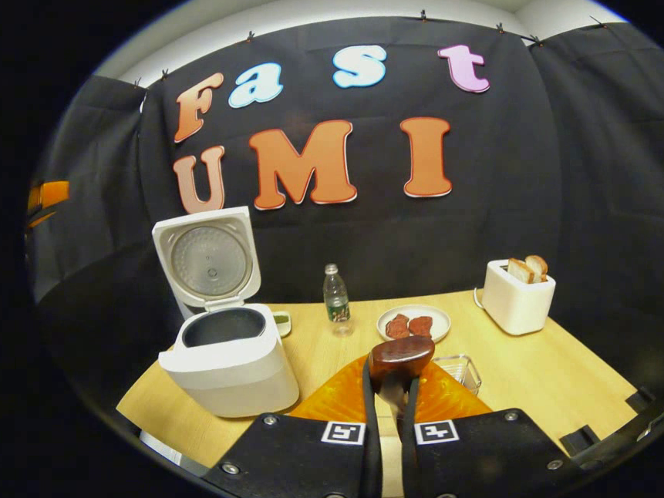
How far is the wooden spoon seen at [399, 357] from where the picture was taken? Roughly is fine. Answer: Close to 10 centimeters.
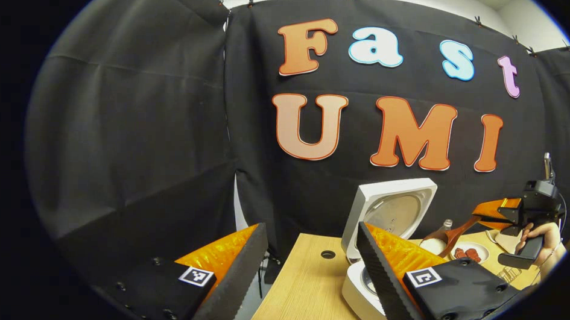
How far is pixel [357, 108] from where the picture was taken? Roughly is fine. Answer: Close to 66 centimeters.
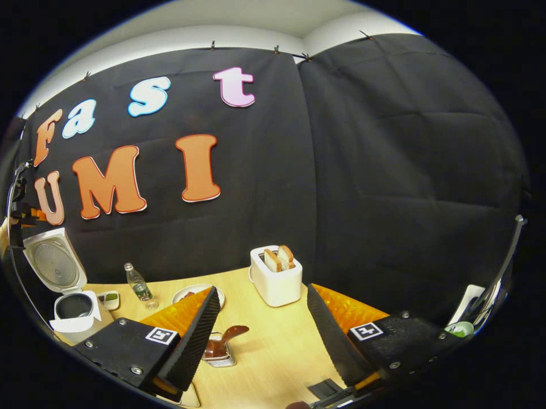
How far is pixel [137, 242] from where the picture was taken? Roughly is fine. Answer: Close to 59 centimeters.
